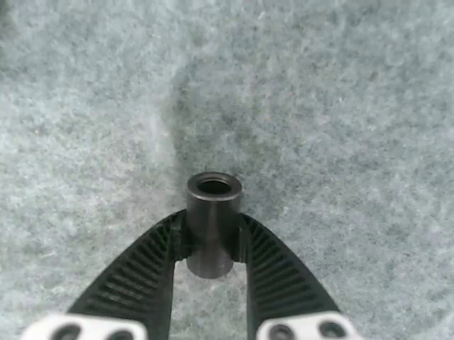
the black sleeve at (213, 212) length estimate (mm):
40
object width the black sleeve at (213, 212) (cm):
1.9
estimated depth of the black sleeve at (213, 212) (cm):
10.5
